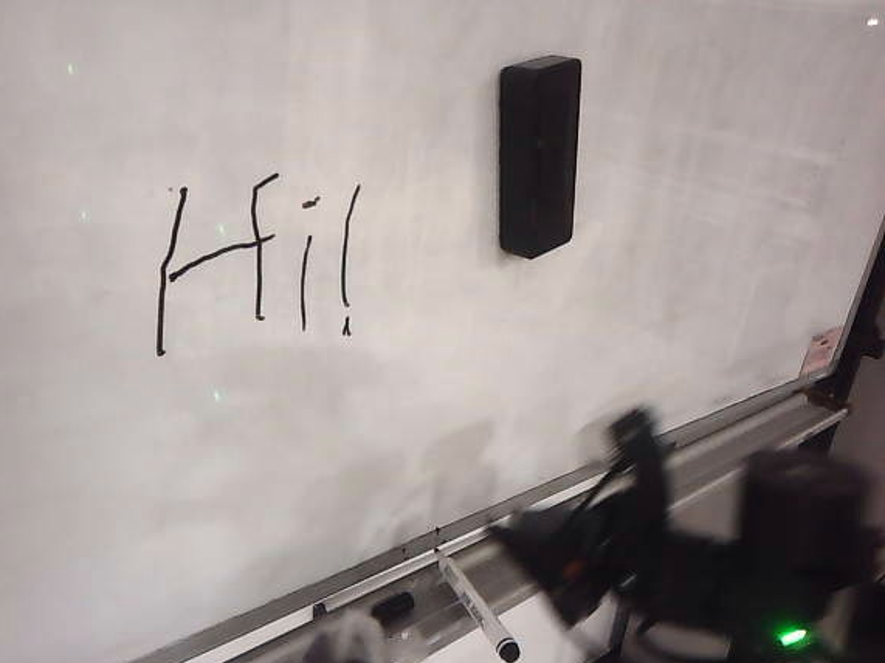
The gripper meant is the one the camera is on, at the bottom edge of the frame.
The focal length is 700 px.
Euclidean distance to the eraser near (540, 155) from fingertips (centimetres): 35
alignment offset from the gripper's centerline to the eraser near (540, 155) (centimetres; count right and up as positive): 10, 10
